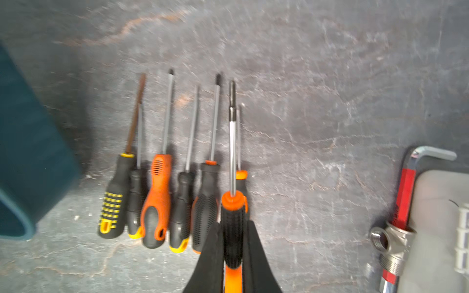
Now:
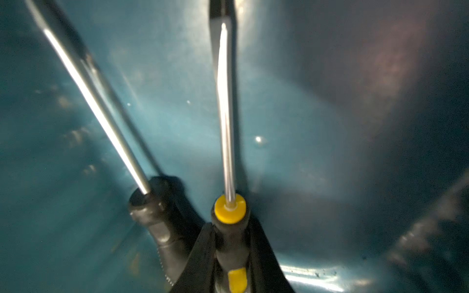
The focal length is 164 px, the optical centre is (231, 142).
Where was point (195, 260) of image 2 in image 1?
on the gripper
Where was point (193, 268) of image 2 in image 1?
on the gripper
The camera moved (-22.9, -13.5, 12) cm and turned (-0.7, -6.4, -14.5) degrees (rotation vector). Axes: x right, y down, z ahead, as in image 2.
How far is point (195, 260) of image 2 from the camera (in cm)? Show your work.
In image 1: it moves with the camera, so can't triangulate
Estimated depth ≈ 6.7 cm
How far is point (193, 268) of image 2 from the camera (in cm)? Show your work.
In image 1: it moves with the camera, so can't triangulate
Estimated depth ≈ 6.3 cm
